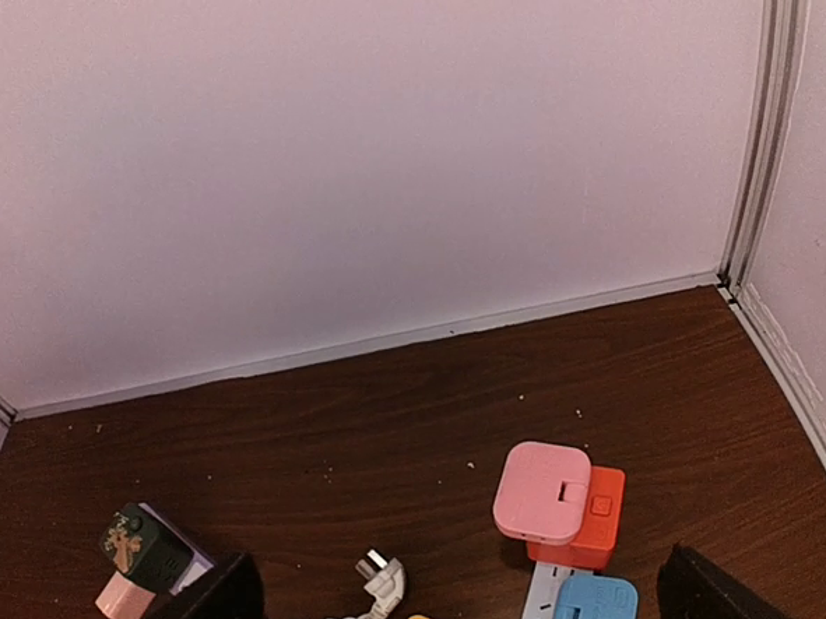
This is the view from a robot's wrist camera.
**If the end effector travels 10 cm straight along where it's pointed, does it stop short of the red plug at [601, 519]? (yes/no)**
Yes

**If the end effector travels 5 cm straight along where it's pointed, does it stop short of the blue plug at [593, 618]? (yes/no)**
Yes

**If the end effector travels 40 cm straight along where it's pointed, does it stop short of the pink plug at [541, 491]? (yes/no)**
No

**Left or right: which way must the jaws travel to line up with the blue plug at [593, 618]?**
Right

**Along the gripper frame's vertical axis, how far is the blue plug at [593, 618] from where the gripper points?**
20.1 cm down

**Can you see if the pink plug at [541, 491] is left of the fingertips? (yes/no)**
No

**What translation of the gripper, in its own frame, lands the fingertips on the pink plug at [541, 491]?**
5.3 cm right, then 12.0 cm down, then 16.0 cm forward

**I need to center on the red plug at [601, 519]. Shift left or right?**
Right

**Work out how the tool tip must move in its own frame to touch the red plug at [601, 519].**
9.3 cm right, then 13.6 cm down, then 14.6 cm forward

